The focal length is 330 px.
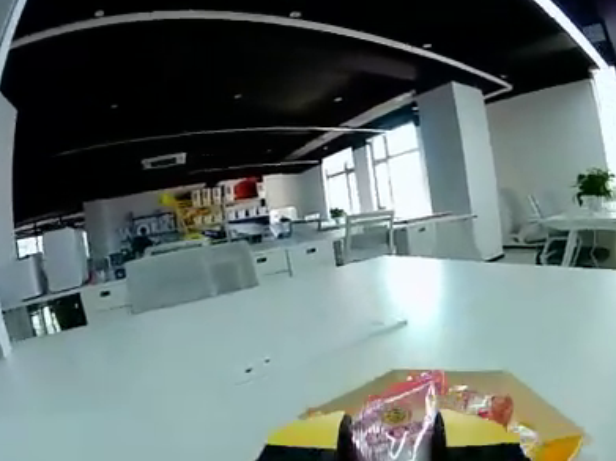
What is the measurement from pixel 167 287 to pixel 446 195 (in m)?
3.81

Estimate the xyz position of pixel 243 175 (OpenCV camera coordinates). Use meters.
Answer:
(-1.340, -1.105, 6.627)

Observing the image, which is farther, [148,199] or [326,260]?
[148,199]

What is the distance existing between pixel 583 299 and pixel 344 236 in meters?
2.43

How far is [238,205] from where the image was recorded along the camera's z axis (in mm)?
6384

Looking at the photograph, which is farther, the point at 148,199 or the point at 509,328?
the point at 148,199

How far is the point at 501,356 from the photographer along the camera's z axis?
32.2 centimetres

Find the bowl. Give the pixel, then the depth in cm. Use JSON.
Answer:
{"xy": [549, 420], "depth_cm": 16.1}

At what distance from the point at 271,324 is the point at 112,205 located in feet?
22.99

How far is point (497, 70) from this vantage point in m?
3.64

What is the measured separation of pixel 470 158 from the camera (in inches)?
147.28

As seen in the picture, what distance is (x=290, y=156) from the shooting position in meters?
6.31

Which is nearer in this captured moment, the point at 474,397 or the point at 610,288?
the point at 474,397

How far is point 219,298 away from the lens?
3.145 ft

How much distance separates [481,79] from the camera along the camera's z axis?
3841 mm

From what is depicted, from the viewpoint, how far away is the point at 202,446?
0.864 ft

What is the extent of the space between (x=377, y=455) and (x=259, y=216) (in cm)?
620.6

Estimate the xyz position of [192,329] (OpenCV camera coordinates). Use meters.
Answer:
(-0.260, 0.206, 0.674)
